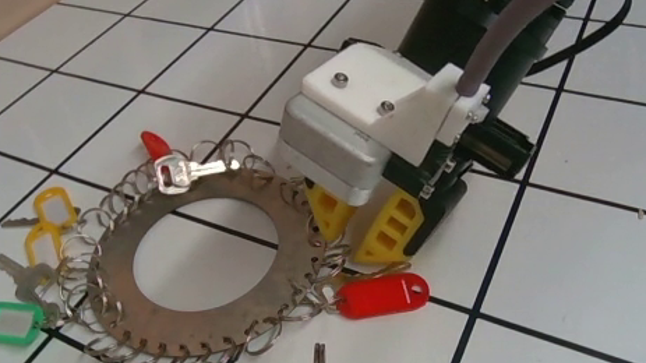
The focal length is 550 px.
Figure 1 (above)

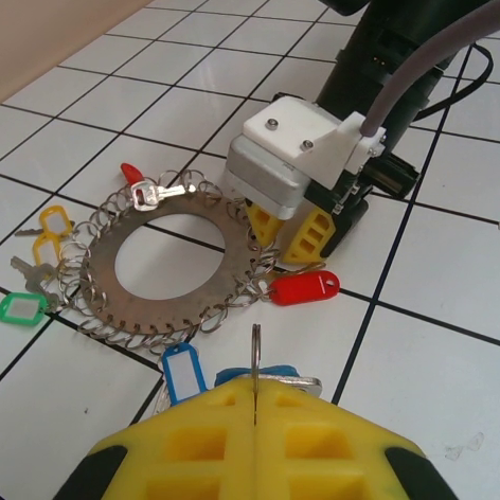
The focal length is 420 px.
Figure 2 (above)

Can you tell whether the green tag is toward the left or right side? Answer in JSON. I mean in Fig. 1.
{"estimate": "left"}
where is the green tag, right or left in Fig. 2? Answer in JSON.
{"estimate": "left"}
